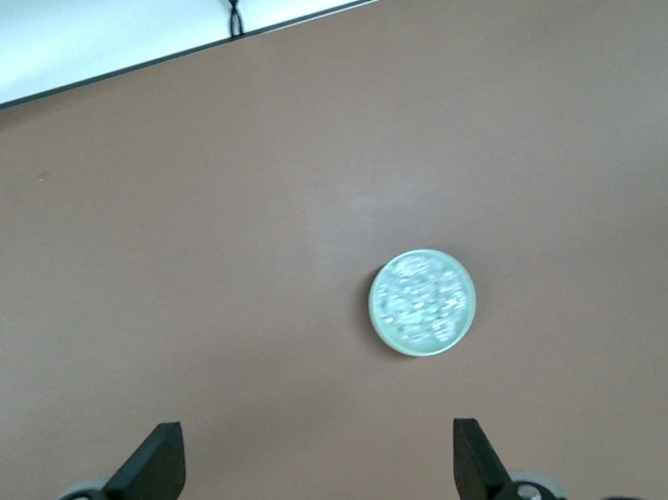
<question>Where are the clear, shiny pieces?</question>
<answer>They are inside the round pale green container.</answer>
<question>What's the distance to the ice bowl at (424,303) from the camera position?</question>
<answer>around 59.0cm</answer>
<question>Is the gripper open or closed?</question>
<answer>It is open.</answer>
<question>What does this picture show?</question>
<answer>A robot gripper's two dark fingers reach over a plain brownish surface holding a small round pale green container filled with clear, shiny pieces.</answer>
